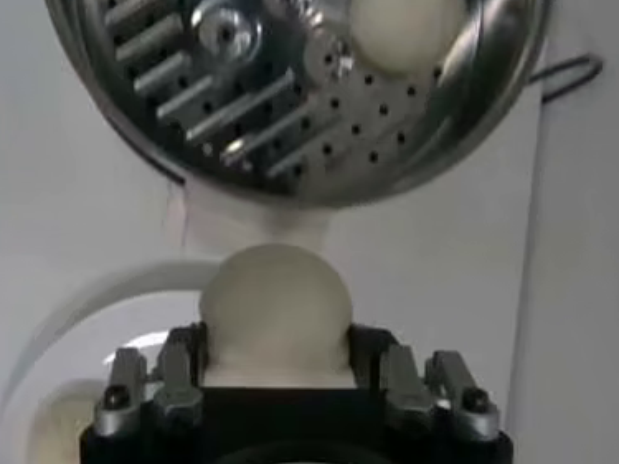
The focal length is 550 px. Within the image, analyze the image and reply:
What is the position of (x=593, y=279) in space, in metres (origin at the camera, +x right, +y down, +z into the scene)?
(0.239, 0.040, 0.493)

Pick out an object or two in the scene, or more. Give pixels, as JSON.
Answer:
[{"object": "bun", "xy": [274, 311]}]

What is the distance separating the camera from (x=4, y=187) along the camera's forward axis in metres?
0.458

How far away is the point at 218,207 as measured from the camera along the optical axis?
0.305m

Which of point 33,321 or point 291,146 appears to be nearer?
point 291,146

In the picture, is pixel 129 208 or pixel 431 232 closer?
pixel 129 208

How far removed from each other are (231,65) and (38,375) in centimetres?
29.8

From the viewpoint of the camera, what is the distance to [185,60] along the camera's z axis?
349 mm

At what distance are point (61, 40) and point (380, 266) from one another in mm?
354

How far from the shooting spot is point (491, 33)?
377 mm

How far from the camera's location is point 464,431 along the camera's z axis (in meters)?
0.153

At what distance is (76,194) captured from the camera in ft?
1.546

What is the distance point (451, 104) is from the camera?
0.380 m

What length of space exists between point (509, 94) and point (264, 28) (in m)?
0.160

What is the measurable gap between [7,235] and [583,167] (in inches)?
20.72

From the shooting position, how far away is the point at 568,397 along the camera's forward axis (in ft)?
1.633

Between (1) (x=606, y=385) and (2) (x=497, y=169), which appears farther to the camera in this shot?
(2) (x=497, y=169)

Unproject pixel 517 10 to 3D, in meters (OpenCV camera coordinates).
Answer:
(0.129, -0.138, 0.351)
